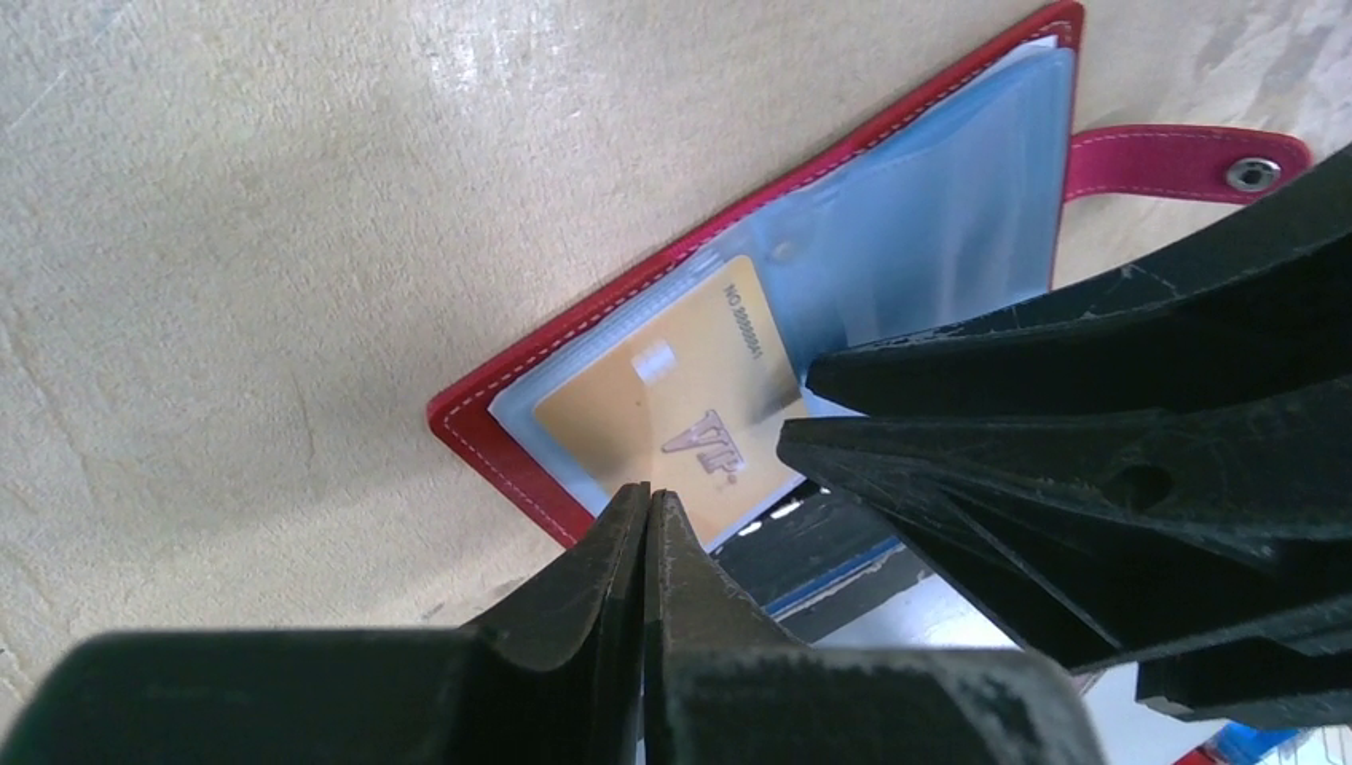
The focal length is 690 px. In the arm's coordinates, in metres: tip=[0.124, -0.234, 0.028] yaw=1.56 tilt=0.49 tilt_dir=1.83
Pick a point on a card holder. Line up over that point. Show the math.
Card holder: at (509, 462)
Going straight down, the gripper lands at: (620, 452)
Offset right in the image: about -0.025 m
Offset up in the image: about 0.006 m
Image right, in the arm's axes = (cos(yaw), sin(yaw)) = (cos(1.56), sin(1.56)) = (0.011, 1.000)
Image up, in the arm's axes = (-sin(yaw), cos(yaw)) = (-1.000, 0.011)
Move = offset right * image right + offset up * image up = -0.025 * (0.011, 1.000) + 0.006 * (-1.000, 0.011) = (-0.006, -0.025) m
Target = tip + move = (0.124, -0.234) + (-0.006, -0.025) = (0.118, -0.259) m
Length of the move = sqrt((-0.006)^2 + (-0.025)^2) = 0.026 m
Lined up already (within 0.02 m)? 0.026 >= 0.02, so no
